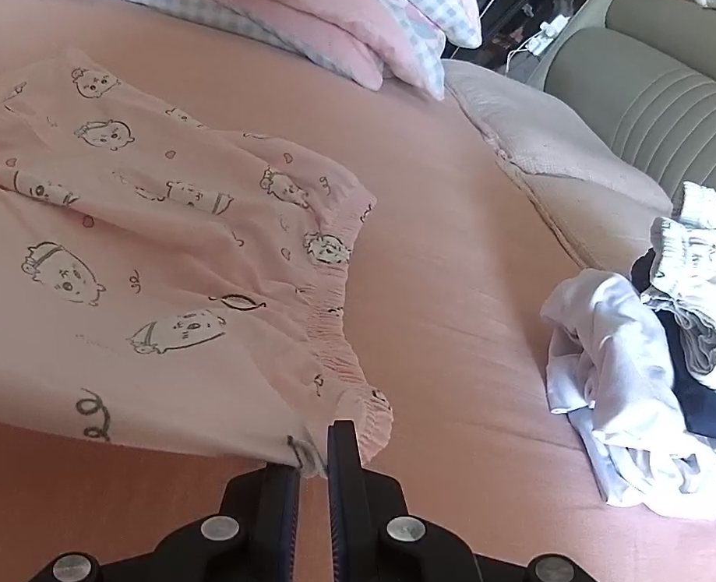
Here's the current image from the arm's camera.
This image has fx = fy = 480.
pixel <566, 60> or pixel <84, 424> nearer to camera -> Pixel <84, 424>
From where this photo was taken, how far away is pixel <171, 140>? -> 32.3 cm
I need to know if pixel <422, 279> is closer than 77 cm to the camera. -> Yes
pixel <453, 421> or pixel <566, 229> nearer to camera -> Pixel <453, 421>
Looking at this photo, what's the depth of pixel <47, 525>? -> 13.2 cm
